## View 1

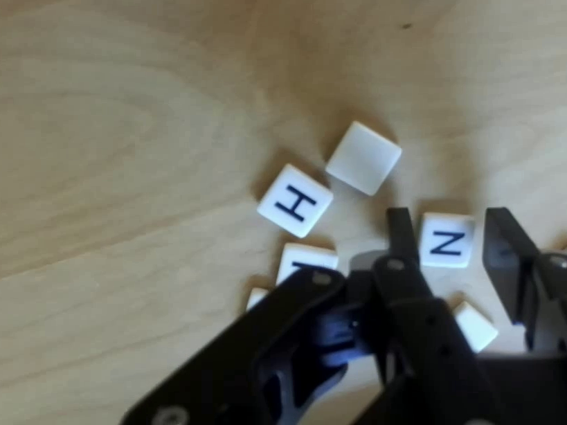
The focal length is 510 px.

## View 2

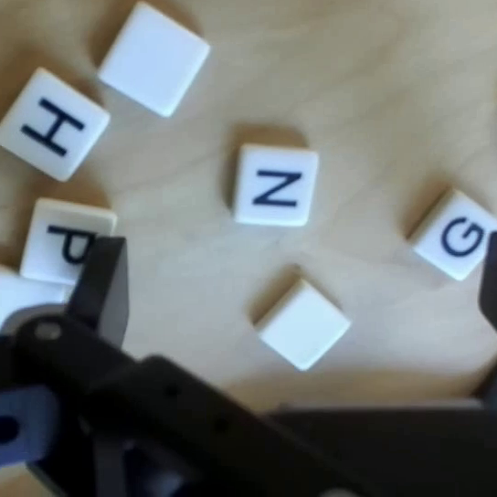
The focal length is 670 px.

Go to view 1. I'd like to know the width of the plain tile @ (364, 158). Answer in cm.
approx. 1.9cm
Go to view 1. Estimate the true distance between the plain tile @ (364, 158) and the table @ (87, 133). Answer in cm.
approx. 8.5cm
